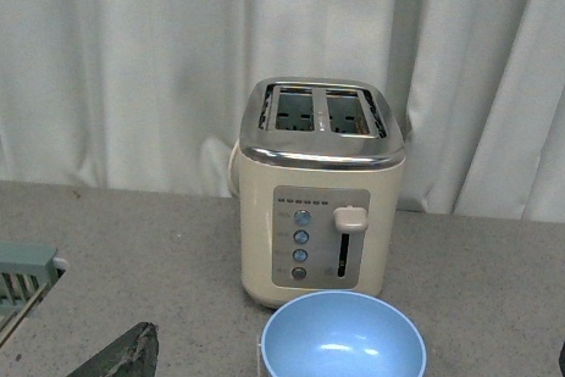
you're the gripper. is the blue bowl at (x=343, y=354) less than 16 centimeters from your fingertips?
no

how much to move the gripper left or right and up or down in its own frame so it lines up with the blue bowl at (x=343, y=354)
right 2.2 centimeters, down 24.5 centimeters

